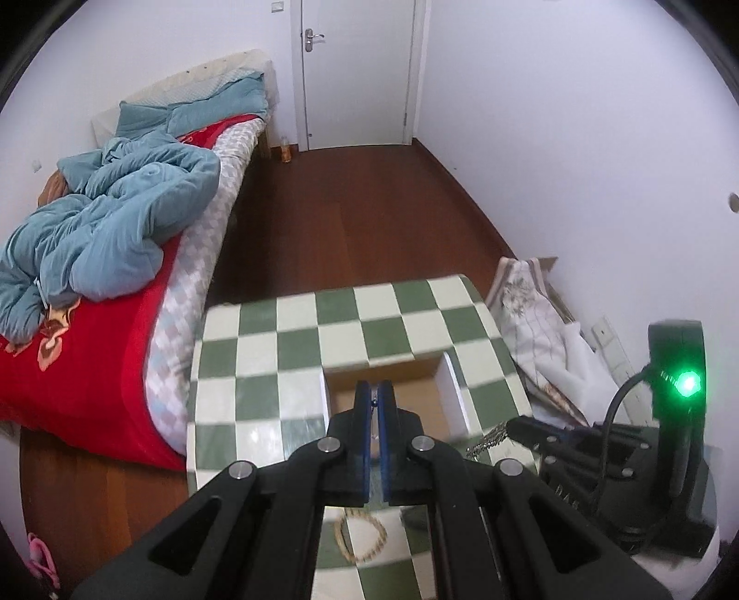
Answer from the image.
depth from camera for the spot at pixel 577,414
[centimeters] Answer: about 60.5 cm
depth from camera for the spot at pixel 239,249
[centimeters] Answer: about 129.2 cm
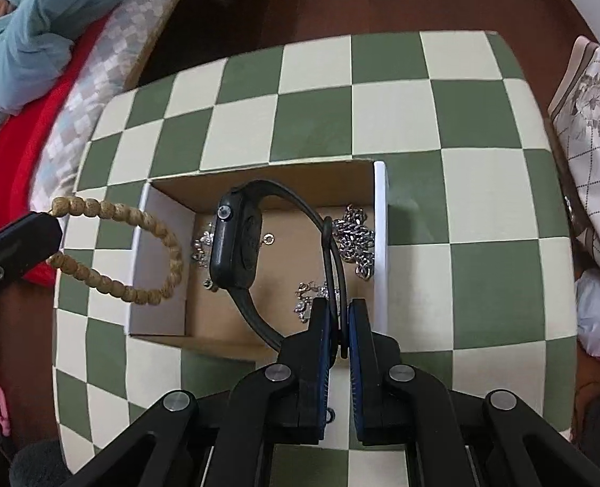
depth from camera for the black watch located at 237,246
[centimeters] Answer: about 12.4 cm
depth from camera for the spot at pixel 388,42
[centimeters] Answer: about 29.6 cm
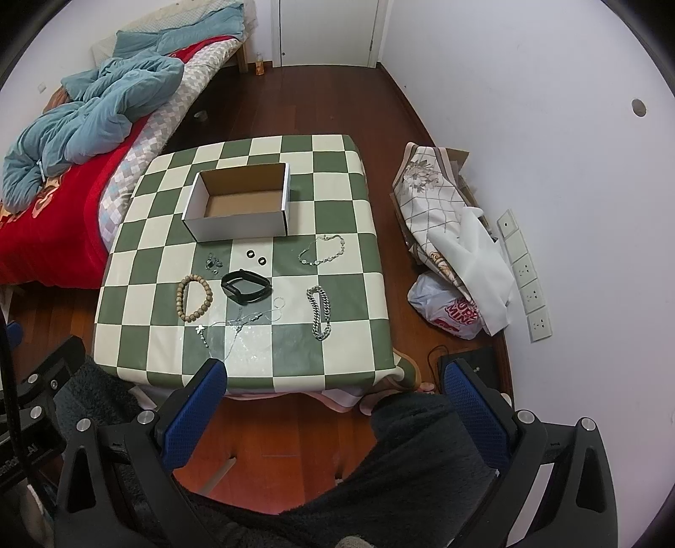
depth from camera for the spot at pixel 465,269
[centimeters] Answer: about 65.9 cm
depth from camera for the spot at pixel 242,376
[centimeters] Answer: about 36.4 cm
